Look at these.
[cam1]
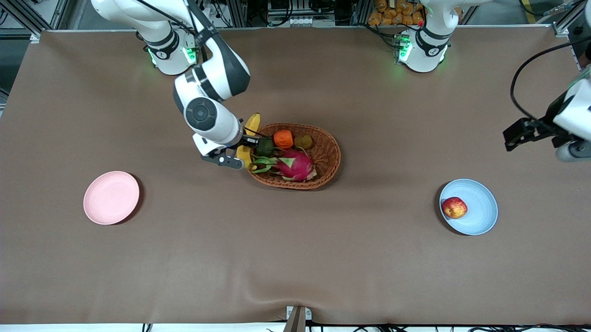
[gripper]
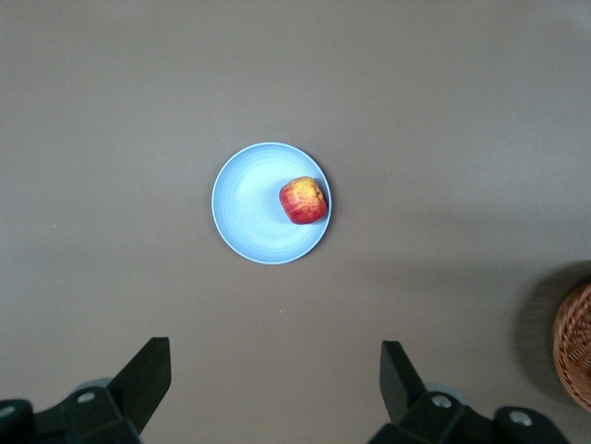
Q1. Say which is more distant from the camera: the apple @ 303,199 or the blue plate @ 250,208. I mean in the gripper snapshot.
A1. The blue plate.

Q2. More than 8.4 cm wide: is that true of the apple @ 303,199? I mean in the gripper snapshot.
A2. No.

